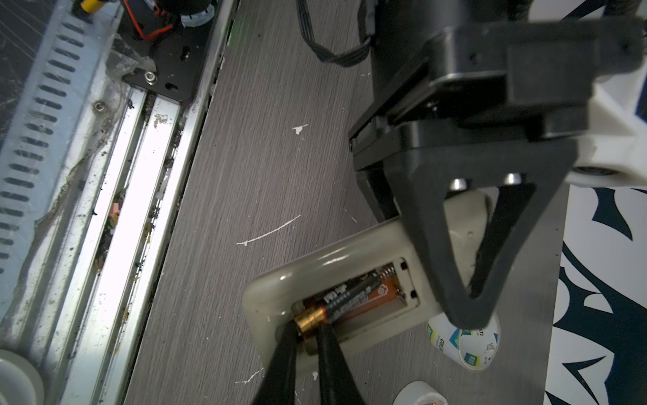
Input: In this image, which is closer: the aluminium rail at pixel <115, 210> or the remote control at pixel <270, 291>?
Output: remote control
